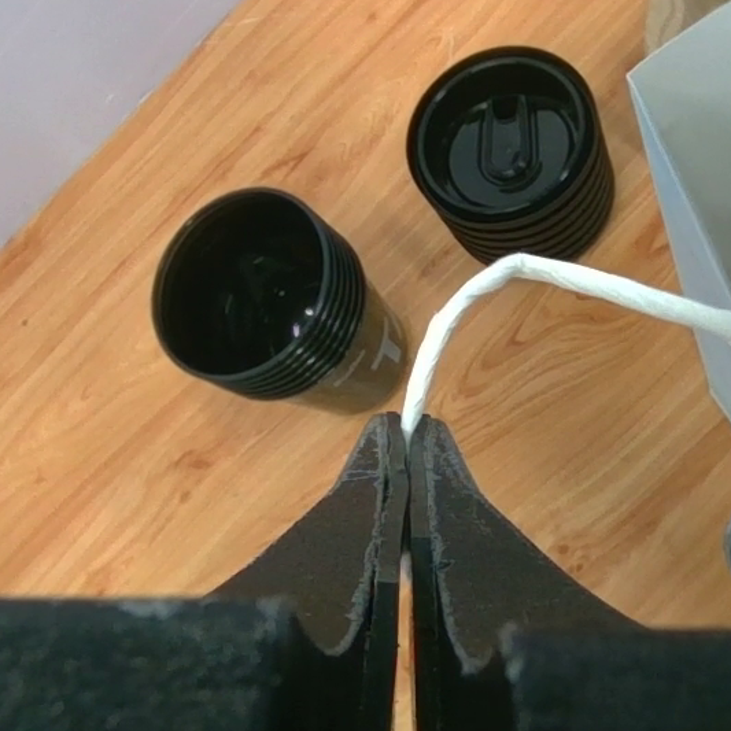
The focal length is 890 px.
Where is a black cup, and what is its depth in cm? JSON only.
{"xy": [329, 351], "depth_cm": 39.2}
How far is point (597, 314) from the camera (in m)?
0.460
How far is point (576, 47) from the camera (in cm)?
51.3
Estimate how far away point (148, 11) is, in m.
0.583
